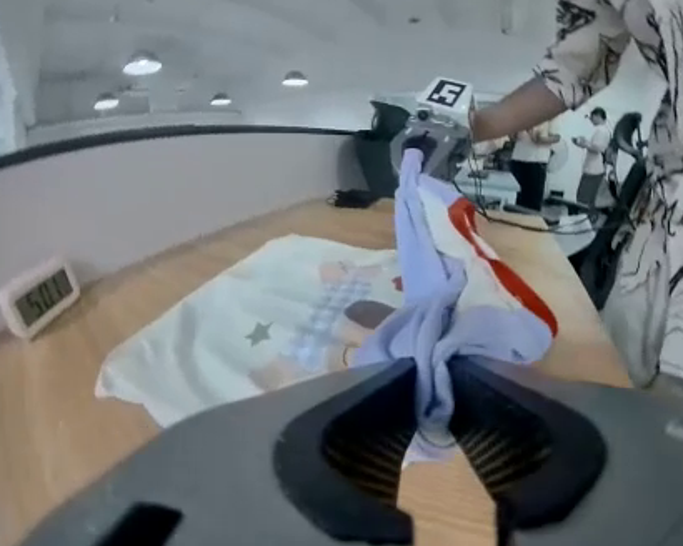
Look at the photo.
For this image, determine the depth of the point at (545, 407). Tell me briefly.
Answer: 5.4 cm or so.
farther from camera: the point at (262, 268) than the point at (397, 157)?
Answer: Yes.
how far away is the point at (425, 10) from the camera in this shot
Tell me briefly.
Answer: Estimated at 289.5 cm.
